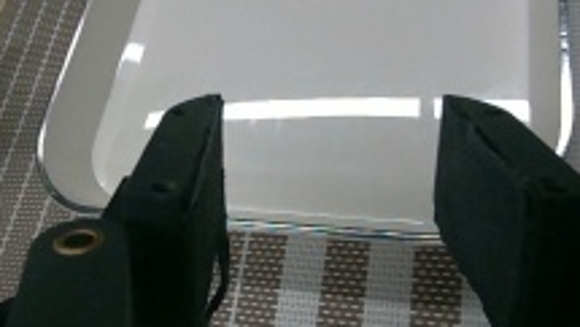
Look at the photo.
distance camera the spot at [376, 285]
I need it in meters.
0.148 m.
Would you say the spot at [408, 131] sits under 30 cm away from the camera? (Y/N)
Y.
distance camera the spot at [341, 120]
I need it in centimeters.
16.9 cm.
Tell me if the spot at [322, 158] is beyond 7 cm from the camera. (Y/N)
Y.
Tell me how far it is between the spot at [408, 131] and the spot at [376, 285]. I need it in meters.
0.042 m.
